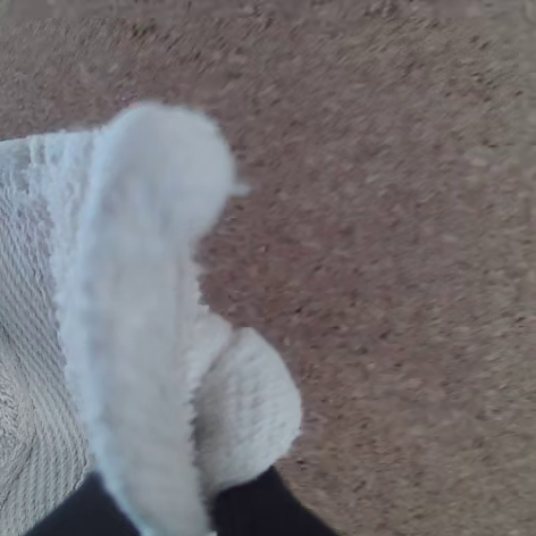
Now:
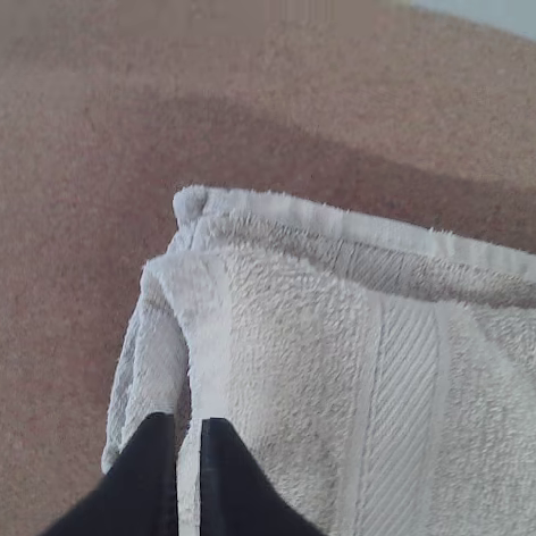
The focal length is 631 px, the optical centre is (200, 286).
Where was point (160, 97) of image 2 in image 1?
out of view
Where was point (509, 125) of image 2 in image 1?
out of view
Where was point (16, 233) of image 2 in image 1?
out of view
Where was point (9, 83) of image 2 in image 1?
out of view
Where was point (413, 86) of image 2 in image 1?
out of view
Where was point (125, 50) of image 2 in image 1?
out of view
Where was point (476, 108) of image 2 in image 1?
out of view
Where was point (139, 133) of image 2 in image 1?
out of view
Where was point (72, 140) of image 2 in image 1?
out of view
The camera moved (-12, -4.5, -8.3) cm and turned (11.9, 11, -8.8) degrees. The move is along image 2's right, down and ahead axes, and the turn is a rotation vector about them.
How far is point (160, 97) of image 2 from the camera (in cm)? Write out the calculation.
Match in image 1: out of view, so can't triangulate
Depth ~ 26.1 cm
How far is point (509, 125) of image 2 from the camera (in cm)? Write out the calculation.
Match in image 1: out of view, so can't triangulate
Depth ~ 21.7 cm
